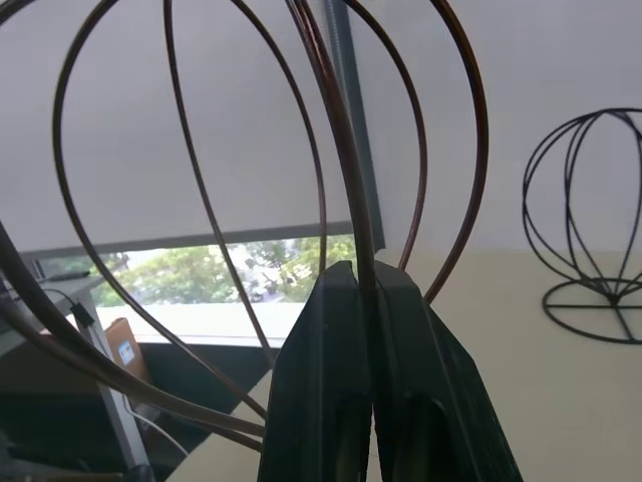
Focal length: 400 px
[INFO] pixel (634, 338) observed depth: 35.1cm.
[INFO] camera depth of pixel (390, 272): 8.3cm.
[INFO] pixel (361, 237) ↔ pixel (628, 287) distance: 47.8cm.
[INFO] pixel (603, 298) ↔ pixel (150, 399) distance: 47.0cm.
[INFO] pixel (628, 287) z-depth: 42.6cm.
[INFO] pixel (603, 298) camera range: 41.9cm.
